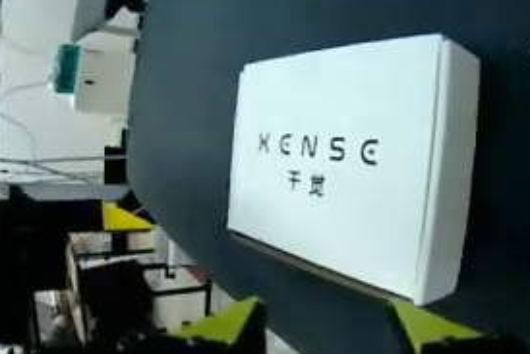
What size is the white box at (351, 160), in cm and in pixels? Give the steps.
Physical span ≈ 15.1 cm
Opposite edges: (341, 280), (362, 45)
Span in pixels = √((362 - 341)² + (280 - 45)²) = 236 px
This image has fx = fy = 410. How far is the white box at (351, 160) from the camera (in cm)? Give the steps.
Depth = focal length × physical span / span in pixels = 410 × 15.1 / 236 = 26.2 cm
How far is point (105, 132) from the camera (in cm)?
297.3
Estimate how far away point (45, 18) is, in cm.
247.3
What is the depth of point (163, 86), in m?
0.620
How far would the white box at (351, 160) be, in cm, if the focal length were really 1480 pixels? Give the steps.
Depth = focal length × physical span / span in pixels = 1480 × 15.1 / 236 = 94.7 cm
